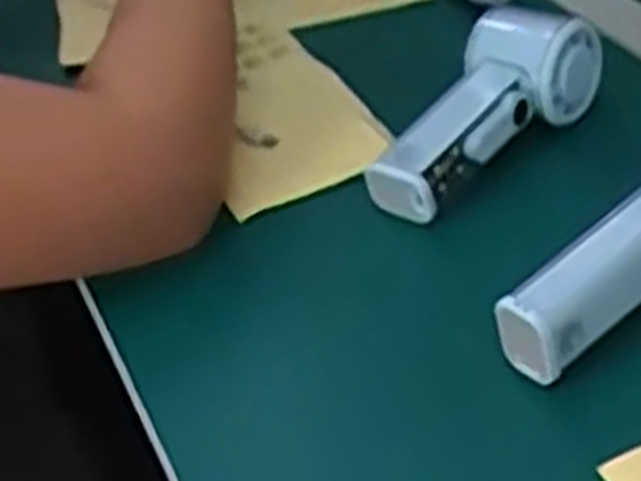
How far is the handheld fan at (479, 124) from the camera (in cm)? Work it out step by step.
Edges: (568, 16), (416, 224)
Physical size: about 13.8 cm
Size in the image = sqrt((568 - 416)^2 + (224 - 16)^2) = 258 px
Focal length: about 1190 px
Distance = focal length * physical size / size in the image = 1190 * 13.8 / 258 = 63.7 cm
